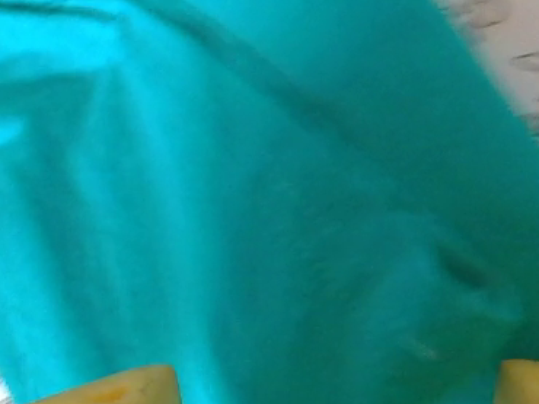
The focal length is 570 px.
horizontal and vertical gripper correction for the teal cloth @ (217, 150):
27 millimetres to the left and 20 millimetres up
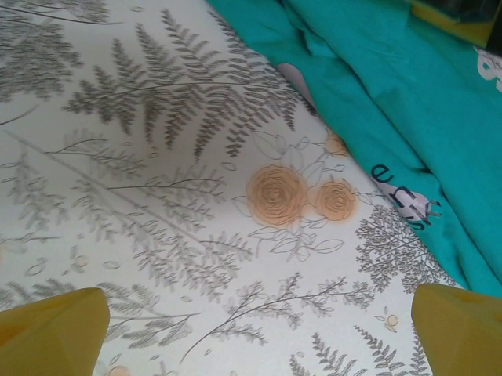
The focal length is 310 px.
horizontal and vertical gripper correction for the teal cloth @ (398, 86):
97 millimetres to the right and 44 millimetres up
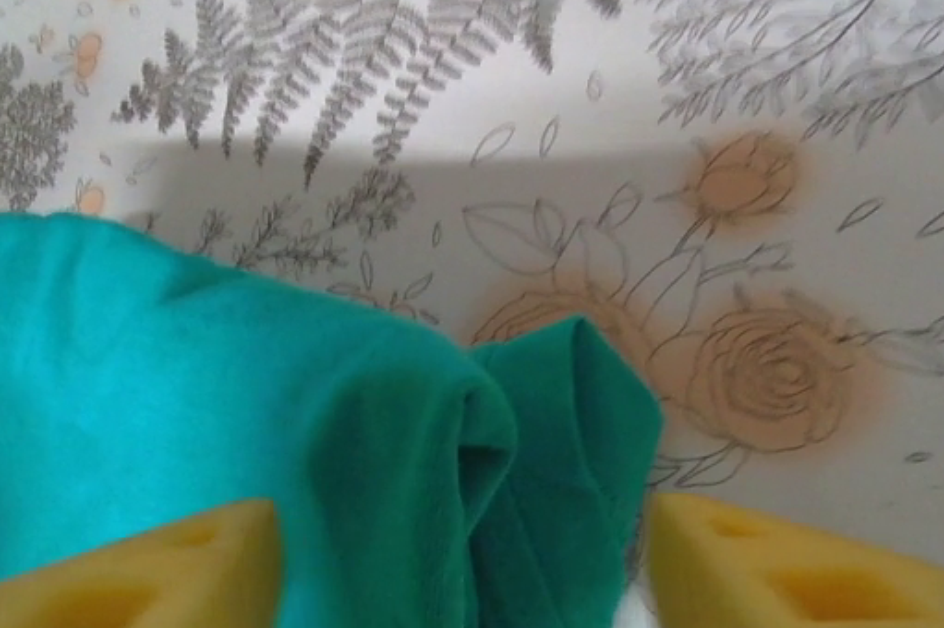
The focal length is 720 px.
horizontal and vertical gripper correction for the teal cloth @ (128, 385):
55 millimetres to the left and 3 millimetres up
